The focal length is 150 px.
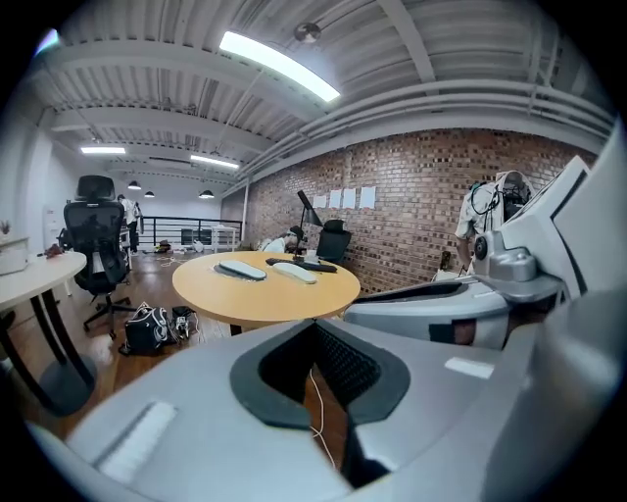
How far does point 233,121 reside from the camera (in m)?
2.21

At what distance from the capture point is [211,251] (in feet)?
13.03

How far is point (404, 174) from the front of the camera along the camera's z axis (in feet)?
4.99

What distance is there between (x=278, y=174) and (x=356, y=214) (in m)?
2.54

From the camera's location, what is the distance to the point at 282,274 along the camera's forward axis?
758 mm

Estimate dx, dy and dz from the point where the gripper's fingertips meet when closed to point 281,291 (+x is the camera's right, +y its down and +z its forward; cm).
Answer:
(-12.4, 11.3, 44.4)

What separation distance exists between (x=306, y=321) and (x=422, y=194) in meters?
1.93

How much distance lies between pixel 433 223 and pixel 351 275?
1251mm

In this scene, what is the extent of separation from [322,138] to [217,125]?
2148 millimetres

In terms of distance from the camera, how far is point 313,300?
51.5 cm

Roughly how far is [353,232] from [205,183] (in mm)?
5556

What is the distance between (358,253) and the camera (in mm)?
2030

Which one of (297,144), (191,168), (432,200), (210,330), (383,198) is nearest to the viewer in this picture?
(210,330)

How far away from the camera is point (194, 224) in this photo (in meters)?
4.16

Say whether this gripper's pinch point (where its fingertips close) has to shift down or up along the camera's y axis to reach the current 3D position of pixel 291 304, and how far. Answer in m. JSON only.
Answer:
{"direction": "down", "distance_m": 0.129}

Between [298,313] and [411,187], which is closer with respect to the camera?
[298,313]

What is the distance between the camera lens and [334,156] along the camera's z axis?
226.3 centimetres

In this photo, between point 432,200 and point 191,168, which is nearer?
point 432,200

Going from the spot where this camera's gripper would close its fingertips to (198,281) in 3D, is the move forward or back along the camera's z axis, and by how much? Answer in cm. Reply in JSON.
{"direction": "forward", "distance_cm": 39.3}

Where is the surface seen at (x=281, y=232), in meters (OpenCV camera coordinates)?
(-0.702, -0.375, 3.400)

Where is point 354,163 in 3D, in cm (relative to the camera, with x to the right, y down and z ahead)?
(64.2, -129.9, 201.3)

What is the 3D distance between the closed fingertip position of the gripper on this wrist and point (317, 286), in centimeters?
55.2

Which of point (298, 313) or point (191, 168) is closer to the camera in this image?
point (298, 313)

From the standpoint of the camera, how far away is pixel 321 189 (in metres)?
2.49

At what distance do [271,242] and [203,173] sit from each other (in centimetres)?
471.4

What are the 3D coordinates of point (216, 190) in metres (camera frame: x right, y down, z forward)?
(-3.619, -2.206, 4.821)

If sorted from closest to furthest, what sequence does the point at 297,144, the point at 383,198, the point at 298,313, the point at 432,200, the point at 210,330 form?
the point at 298,313 → the point at 210,330 → the point at 432,200 → the point at 383,198 → the point at 297,144
